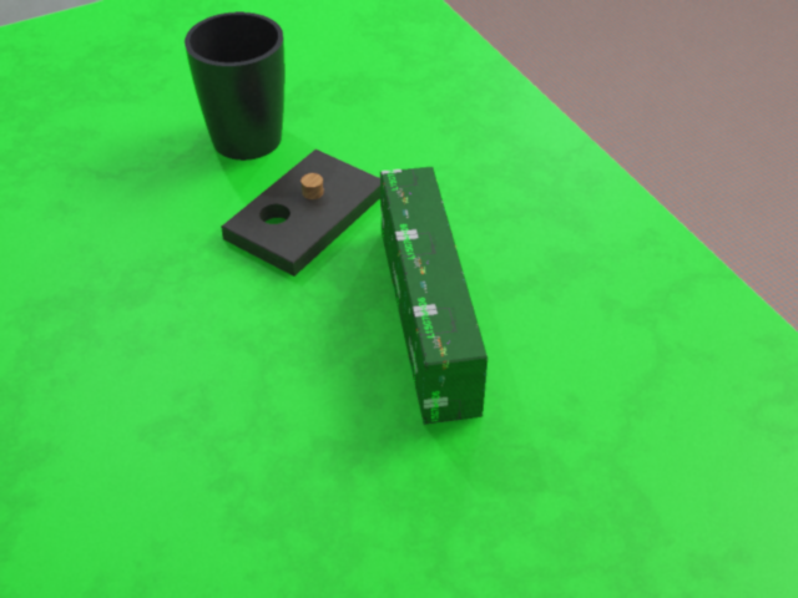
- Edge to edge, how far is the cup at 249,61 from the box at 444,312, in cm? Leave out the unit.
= 9.0
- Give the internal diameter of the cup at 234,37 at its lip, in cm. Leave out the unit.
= 4.9
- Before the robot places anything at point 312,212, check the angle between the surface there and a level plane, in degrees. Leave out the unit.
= 0
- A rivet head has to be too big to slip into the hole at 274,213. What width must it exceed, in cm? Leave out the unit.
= 1.7
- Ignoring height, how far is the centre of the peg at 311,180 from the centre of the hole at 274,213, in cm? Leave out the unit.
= 2.6
